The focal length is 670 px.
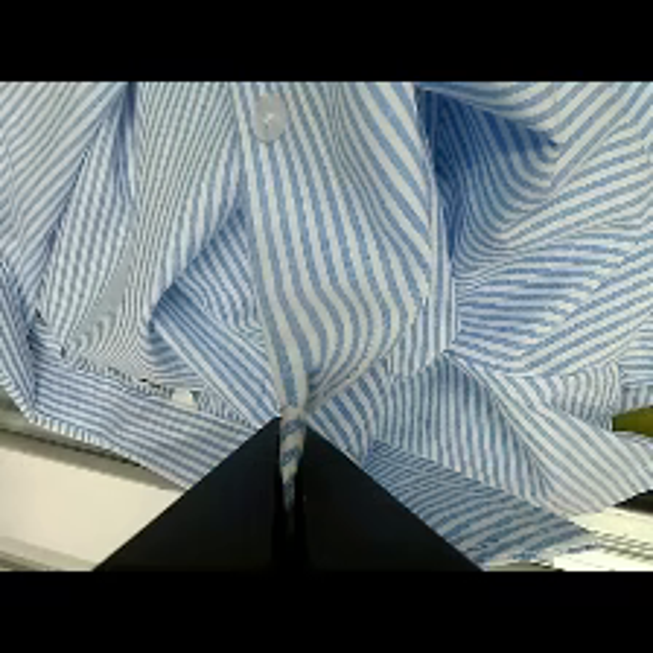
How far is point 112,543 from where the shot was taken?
0.393 metres
